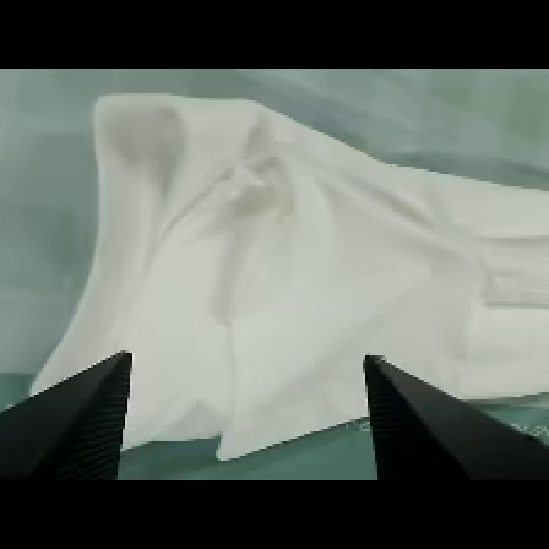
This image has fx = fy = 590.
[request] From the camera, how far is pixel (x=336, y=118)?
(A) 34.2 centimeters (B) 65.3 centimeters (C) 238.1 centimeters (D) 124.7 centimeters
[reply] A
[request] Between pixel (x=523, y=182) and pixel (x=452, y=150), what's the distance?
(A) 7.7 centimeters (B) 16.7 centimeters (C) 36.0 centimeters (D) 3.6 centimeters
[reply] A
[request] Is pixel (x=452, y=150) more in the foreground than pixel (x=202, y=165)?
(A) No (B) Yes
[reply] A
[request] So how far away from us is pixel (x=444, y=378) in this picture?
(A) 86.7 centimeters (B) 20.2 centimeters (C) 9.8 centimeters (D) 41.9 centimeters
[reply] D
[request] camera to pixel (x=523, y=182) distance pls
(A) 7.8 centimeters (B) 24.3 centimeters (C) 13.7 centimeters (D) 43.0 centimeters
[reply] D
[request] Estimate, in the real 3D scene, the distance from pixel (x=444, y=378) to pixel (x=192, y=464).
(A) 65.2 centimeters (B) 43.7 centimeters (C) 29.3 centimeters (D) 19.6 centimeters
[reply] D
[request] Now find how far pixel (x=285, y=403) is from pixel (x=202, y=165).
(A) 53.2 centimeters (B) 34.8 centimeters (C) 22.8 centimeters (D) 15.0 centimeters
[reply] D
